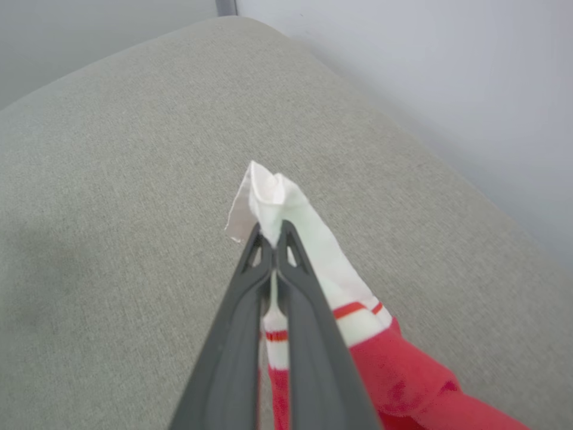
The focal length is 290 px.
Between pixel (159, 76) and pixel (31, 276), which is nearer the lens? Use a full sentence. Between pixel (31, 276) and pixel (159, 76), the lens is nearest to pixel (31, 276).
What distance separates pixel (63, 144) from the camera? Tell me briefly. The scene depth at pixel (63, 144) is 353 millimetres.
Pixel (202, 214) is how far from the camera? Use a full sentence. From the viewpoint of this photo, pixel (202, 214) is 291 millimetres away.
